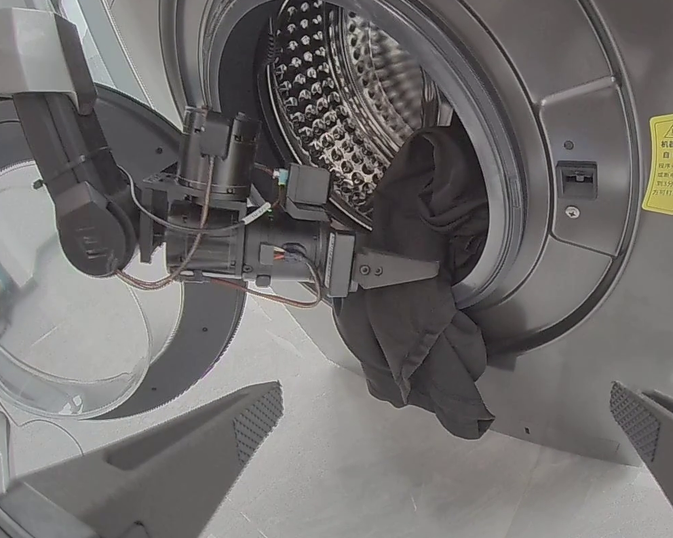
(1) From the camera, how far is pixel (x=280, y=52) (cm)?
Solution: roughly 32.7 cm
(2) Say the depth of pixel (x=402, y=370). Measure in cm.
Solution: roughly 32.0 cm
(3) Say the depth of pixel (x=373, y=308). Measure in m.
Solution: roughly 0.329 m
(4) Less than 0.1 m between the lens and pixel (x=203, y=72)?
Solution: no
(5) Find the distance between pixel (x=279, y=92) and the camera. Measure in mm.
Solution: roughly 375 mm
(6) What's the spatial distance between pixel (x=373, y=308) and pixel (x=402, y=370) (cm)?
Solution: roughly 6.3 cm
